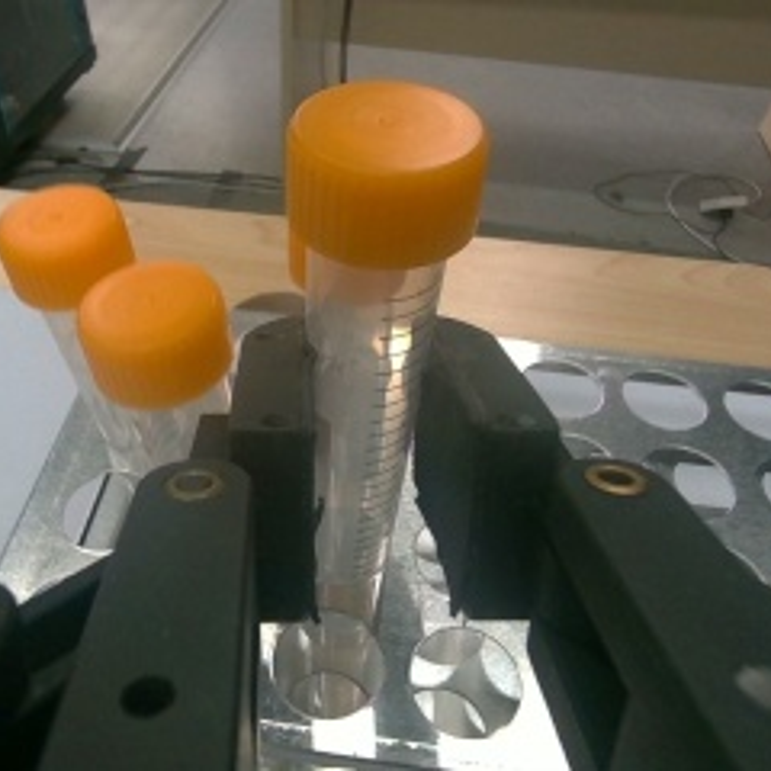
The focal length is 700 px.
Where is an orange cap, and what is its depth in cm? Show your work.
Location: (387, 142)
Edge pixels: (287, 175), (483, 175)
Size in pixels = 483 - 287 = 196 px
Physical size ≈ 1.8 cm
Distance from the camera = focal length * physical size / size in pixels = 700 * 1.8 / 196 = 6.4 cm
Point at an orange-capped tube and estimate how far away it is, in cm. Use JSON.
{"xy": [152, 313], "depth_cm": 9.5}
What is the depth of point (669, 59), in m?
1.23
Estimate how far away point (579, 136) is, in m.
1.79
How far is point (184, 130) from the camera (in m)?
1.75
